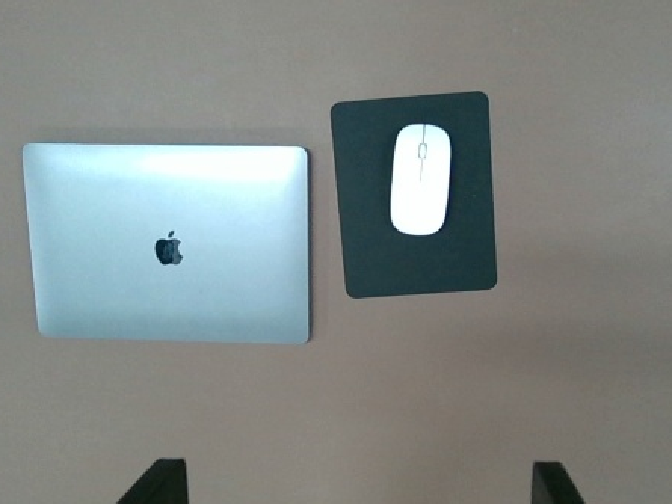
(1) What's the white mouse's width? Use cm. Digits only.
Solution: 6
(2) Depth to the white mouse, please. Use cm. Digits only.
Solution: 59
(3) How long do you think the white mouse is? Use cm. Digits only.
Solution: 11
